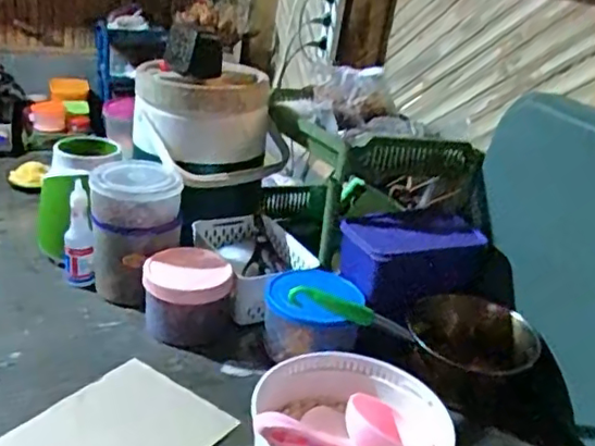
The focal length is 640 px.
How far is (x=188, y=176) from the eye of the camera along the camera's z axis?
1009 millimetres

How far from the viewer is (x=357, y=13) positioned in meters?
1.446

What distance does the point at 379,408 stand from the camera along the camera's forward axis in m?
0.704

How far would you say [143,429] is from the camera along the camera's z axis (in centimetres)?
75.4

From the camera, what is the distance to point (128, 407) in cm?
78.6

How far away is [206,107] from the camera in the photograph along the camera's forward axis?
3.418 feet

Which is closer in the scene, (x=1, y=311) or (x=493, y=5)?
(x=1, y=311)

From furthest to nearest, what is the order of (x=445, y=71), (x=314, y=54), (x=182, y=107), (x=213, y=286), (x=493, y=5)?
(x=314, y=54), (x=445, y=71), (x=493, y=5), (x=182, y=107), (x=213, y=286)

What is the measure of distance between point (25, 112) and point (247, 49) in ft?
2.783

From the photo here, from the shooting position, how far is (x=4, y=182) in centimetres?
198.0

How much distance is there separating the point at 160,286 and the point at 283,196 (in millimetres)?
496

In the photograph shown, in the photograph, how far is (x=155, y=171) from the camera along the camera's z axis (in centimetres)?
99.9

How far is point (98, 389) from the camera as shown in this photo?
813 millimetres

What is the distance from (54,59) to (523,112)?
191.3cm

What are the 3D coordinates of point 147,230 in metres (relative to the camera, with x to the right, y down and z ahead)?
(-0.224, 0.011, 0.947)

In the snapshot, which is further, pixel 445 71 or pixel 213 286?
pixel 445 71

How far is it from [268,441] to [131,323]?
0.414 m

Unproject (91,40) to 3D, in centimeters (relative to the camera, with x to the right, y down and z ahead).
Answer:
(-76.6, -67.9, 235.0)

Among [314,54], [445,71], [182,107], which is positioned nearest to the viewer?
[182,107]

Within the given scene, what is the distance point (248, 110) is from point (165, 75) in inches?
5.82

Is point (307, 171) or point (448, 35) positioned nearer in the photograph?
point (448, 35)

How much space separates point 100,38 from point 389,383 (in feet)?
6.630

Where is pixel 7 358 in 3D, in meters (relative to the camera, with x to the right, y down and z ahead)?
(-0.390, 0.182, 0.841)
